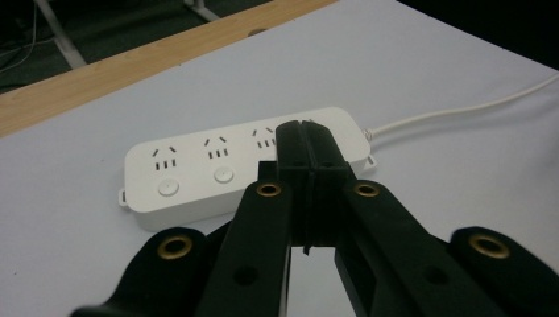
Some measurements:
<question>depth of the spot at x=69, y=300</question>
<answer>Around 194 millimetres.</answer>
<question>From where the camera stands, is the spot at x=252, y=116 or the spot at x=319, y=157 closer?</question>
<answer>The nearer one is the spot at x=319, y=157.</answer>
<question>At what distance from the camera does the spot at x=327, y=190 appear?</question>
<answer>It's roughly 84 millimetres from the lens.</answer>
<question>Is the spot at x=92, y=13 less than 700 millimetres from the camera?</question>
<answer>nope</answer>
